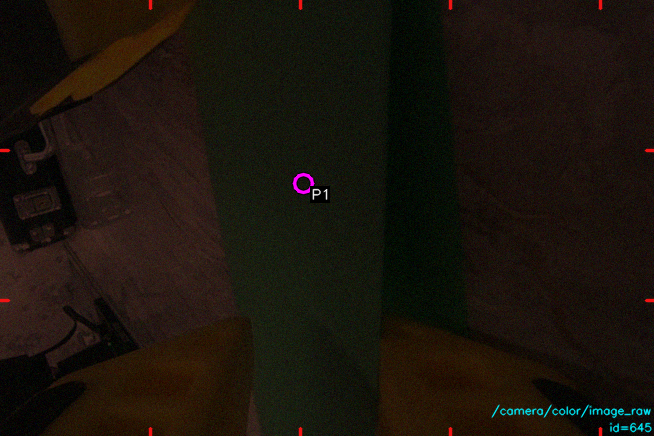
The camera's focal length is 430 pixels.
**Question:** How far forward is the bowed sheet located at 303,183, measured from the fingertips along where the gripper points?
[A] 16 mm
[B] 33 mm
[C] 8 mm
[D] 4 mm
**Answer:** B

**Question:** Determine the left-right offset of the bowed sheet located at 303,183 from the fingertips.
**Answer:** 1 mm to the left

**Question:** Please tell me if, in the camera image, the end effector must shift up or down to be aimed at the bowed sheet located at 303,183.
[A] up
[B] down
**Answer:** A

